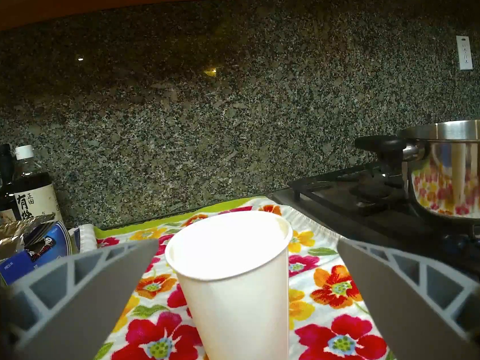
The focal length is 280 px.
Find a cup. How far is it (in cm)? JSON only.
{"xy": [233, 299], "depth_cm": 14.7}
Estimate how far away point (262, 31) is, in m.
0.61
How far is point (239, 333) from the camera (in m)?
0.16
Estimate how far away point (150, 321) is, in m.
0.26
